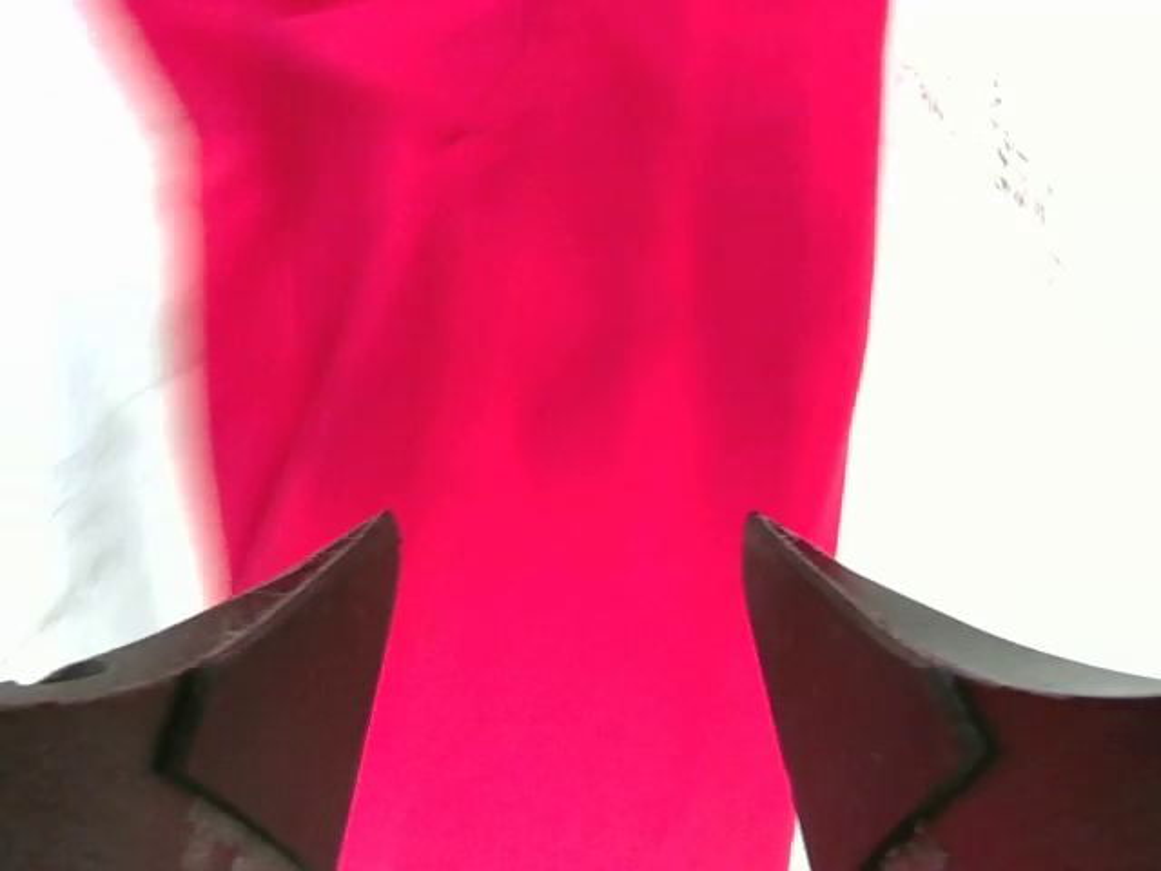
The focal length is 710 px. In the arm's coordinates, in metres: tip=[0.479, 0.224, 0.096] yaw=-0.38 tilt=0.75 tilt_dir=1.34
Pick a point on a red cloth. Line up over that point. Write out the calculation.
Red cloth: at (537, 253)
Where the gripper would land: (599, 477)
Gap right in the image ≈ -0.018 m
Gap up in the image ≈ 0.067 m
Image right, in the arm's axes = (cos(yaw), sin(yaw)) = (cos(-0.38), sin(-0.38)) = (0.929, -0.371)
Image up, in the arm's axes = (-sin(yaw), cos(yaw)) = (0.371, 0.929)
Move = gap right * image right + gap up * image up = -0.018 * (0.929, -0.371) + 0.067 * (0.371, 0.929) = (0.008, 0.069) m
Target = tip + move = (0.479, 0.224) + (0.008, 0.069) = (0.487, 0.293) m
Distance to move = sqrt(0.008^2 + 0.069^2) = 0.069 m
Lined up before the move (within 0.02 m)? 0.069 >= 0.02, so no
